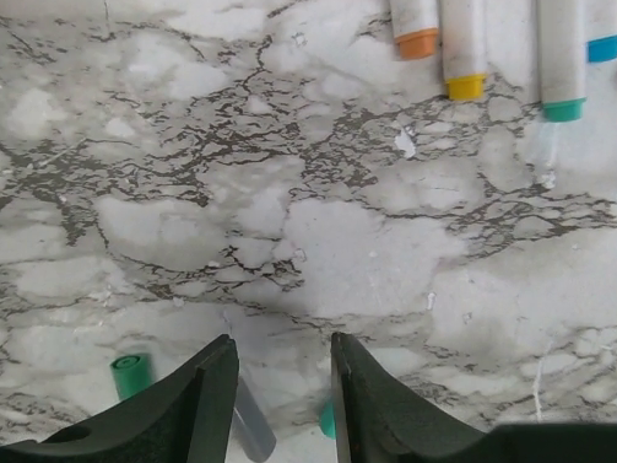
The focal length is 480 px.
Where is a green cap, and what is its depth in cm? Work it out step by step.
Position in the image: (131, 370)
Opposite edges: (114, 381), (151, 369)
Size in pixels = √((151 - 114)² + (381 - 369)²) = 39 px
Real size ≈ 1.2 cm
Depth = focal length · real size / size in pixels = 480 · 1.2 / 39 = 14.8 cm
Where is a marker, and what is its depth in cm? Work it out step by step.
Position in the image: (458, 62)
Opposite edges: (443, 41), (485, 40)
Size in pixels = √((485 - 443)² + (41 - 40)²) = 42 px
Real size ≈ 1.2 cm
Depth = focal length · real size / size in pixels = 480 · 1.2 / 42 = 13.7 cm
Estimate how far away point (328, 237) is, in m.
0.16
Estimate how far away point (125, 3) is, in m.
0.13
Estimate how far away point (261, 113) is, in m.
0.15
